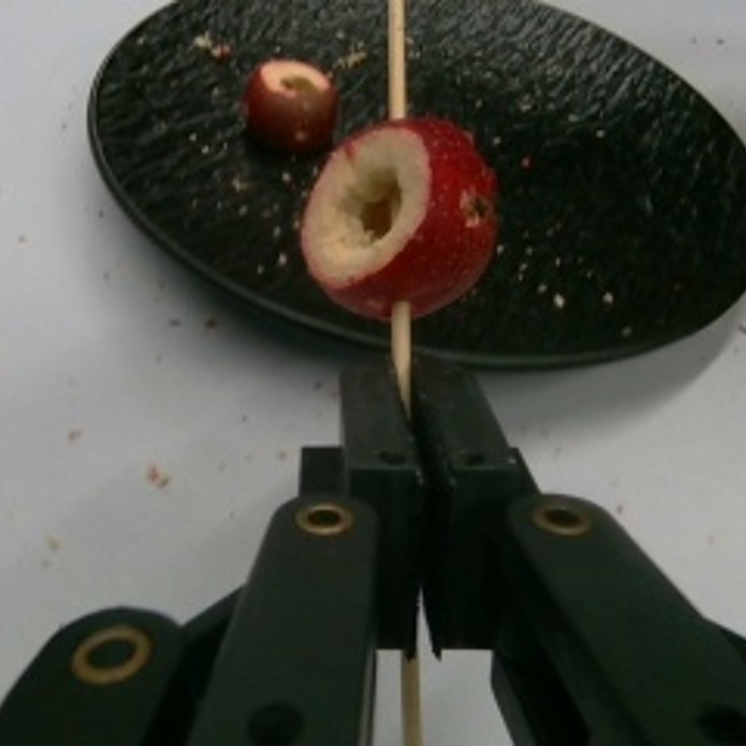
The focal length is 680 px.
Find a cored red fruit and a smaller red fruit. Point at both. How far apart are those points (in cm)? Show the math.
Cored red fruit: pixel (399, 222), depth ≈ 8.9 cm
Smaller red fruit: pixel (290, 97), depth ≈ 20.0 cm
Difference across the image ≈ 6.5 cm
Depth difference = 20.0 − 8.9 = 11.1 cm
Distance = √(difference across the image² + depth difference²) = √(6.5² + 11.1²) = 12.9 cm
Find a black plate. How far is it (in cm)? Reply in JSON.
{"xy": [632, 206], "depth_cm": 21.0}
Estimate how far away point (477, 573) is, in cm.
7.7
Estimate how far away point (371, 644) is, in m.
0.06
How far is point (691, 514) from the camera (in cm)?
15.6
